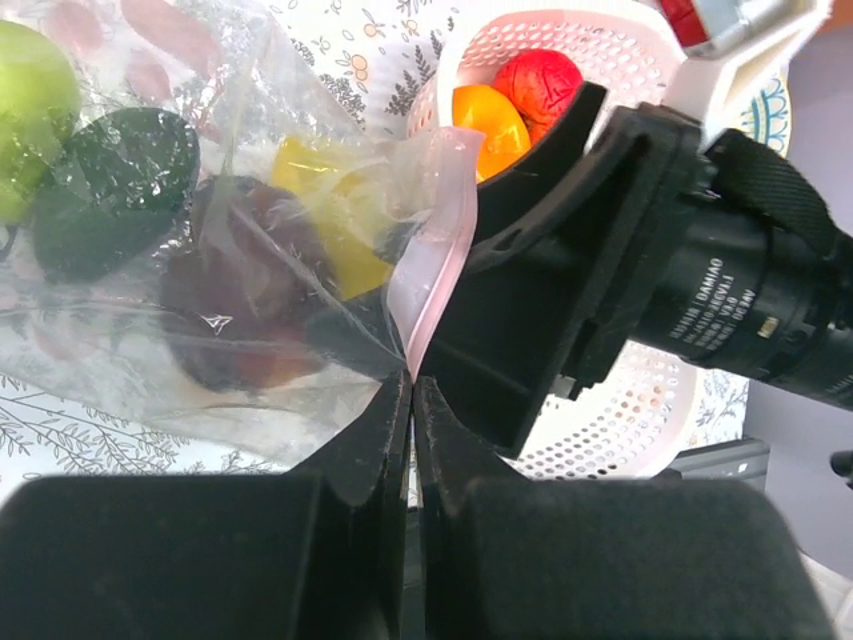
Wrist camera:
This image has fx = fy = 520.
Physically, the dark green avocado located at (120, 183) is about 93 mm in length.
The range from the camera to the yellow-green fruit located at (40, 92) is 232 mm.
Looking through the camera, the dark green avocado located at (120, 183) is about 252 mm away.
